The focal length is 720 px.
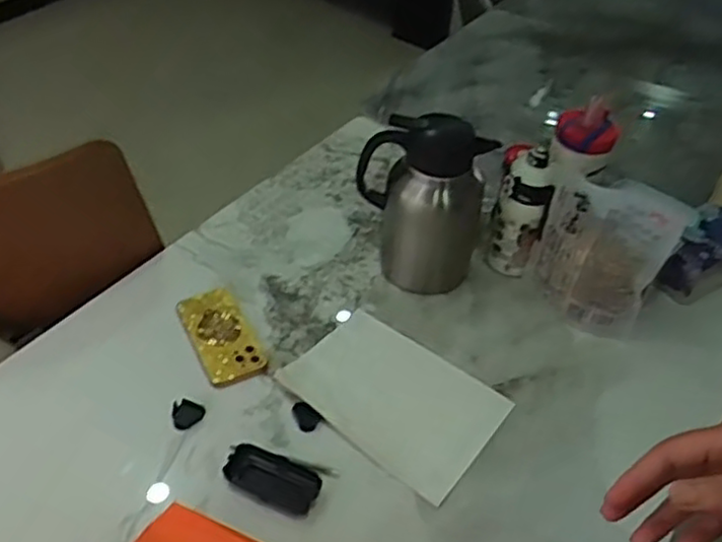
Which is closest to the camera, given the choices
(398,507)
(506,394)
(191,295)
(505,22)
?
(398,507)

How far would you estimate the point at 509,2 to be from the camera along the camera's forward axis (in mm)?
2217

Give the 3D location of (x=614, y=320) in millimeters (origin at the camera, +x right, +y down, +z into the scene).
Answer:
(368, 71, 1053)

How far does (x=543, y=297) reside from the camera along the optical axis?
110.7 cm

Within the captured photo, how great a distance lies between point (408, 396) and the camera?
0.966 m

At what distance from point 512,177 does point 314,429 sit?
0.468 meters

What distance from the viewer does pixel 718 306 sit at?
3.679 ft

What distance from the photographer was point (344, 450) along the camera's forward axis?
0.891 meters

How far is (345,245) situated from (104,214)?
1.263ft

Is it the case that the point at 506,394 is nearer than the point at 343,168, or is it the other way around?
the point at 506,394

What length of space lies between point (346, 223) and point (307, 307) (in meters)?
0.223

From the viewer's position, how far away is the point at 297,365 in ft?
3.146

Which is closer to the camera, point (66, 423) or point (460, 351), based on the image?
point (66, 423)

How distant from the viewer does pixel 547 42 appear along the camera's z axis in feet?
6.726

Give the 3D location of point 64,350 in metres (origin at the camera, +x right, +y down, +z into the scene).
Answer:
(-0.392, 0.105, 0.959)

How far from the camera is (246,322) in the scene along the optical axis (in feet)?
3.411

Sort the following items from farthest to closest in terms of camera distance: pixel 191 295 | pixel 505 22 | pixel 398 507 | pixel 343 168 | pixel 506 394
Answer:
pixel 505 22 > pixel 343 168 > pixel 191 295 > pixel 506 394 > pixel 398 507

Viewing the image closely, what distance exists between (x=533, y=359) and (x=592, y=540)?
0.265 metres

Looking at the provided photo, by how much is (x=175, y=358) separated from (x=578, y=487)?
54.6 cm

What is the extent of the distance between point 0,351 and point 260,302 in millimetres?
365

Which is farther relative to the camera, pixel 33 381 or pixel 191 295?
pixel 191 295

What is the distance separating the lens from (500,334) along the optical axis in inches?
41.90

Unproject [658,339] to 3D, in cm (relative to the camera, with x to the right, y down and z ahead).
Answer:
(44.4, 10.2, 108.2)
